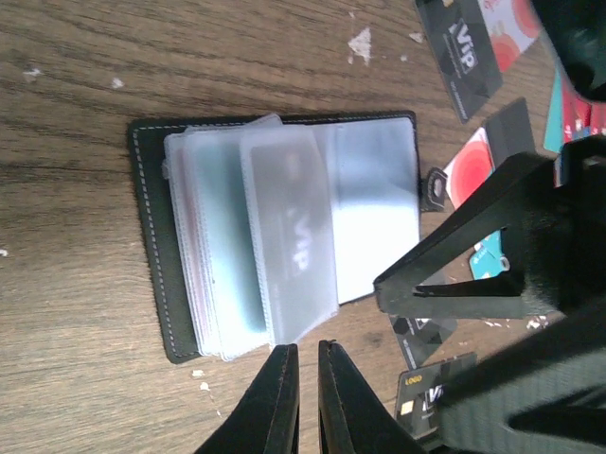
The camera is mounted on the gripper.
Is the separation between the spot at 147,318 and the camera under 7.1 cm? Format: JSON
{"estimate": false}

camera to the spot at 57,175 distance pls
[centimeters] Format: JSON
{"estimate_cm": 13.4}

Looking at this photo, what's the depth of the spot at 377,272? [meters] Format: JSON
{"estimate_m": 0.214}

